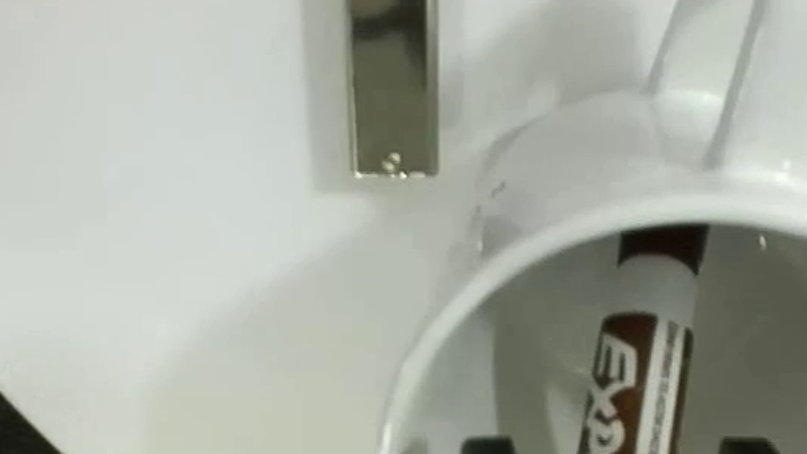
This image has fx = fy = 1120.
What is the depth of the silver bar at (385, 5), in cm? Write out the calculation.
True size ≈ 1.6 cm
Edges: (347, 6), (434, 4)
Apparent size = √((434 - 347)² + (6 - 4)²) = 87 px
Depth = focal length × true size / apparent size = 1120 × 1.6 / 87 = 20.6 cm
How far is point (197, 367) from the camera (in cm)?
26.8
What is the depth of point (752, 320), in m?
0.24
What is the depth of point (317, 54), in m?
0.23
